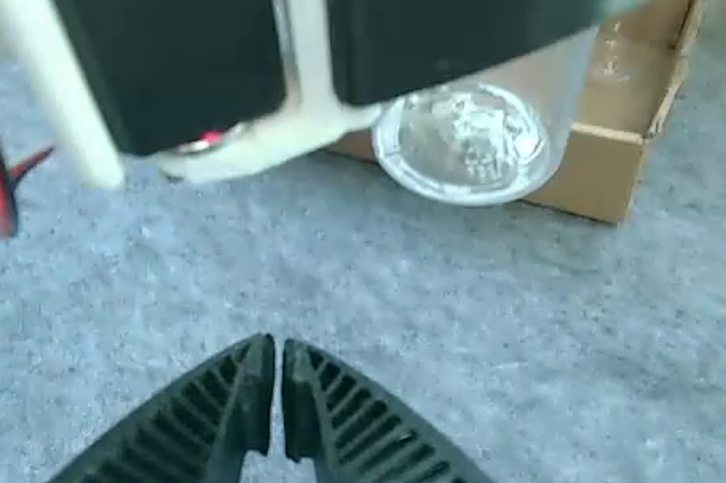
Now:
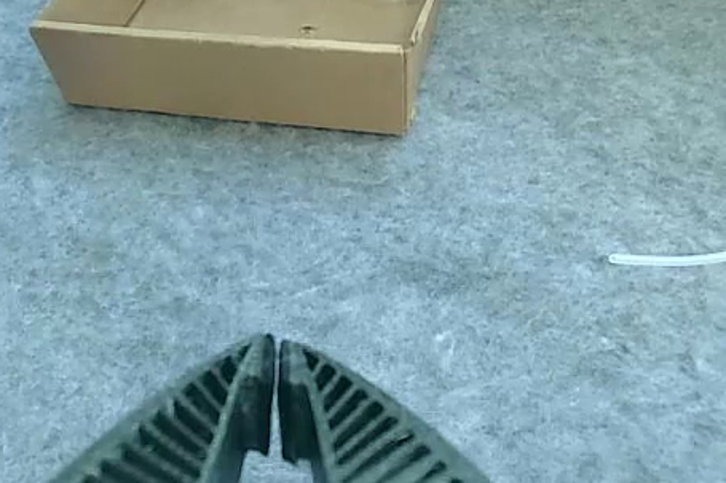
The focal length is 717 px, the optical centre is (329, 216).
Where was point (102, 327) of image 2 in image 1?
hidden
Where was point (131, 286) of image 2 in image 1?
[333, 325]
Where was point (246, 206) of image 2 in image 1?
[451, 268]
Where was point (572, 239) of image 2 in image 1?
out of view
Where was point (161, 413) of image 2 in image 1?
on the gripper
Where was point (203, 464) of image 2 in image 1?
on the gripper
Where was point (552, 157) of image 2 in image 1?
out of view
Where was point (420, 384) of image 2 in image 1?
out of view
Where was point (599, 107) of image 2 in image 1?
out of view
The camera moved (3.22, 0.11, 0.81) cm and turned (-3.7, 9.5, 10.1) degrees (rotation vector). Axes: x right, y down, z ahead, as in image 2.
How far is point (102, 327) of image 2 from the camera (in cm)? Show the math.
Same point in image 1: hidden, so can't triangulate
Estimated depth ~ 23.4 cm
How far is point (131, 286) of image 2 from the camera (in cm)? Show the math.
Same point in image 1: (333, 325)
Lens distortion: small
Corrected for the turn = (333, 325) rotated by (3.7, -9.5, -10.1) degrees = (229, 287)
Disparity in x = 229 - 131 = 98 px
Pixels from centre = 229 - 329 = -100 px
Depth = (focal length * move right - pixels from centre * move ahead) / disparity = (717 * 3.22 - (-100) * 0.81) / 98 = (2308.74 - (-81)) / 98 = 2389.74 / 98 = 24.4 cm
